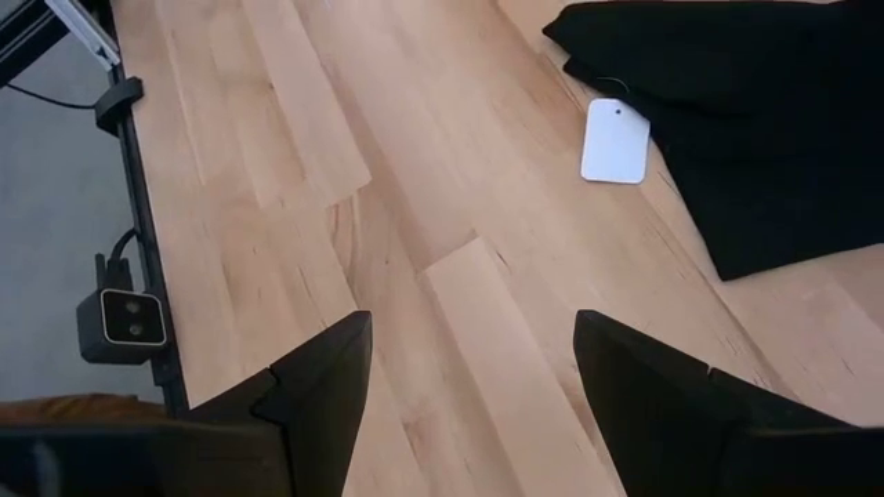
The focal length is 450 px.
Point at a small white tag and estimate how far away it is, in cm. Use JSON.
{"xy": [618, 129], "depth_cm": 26.7}
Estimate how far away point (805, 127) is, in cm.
23.1
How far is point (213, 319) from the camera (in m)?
0.340
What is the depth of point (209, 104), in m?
0.409
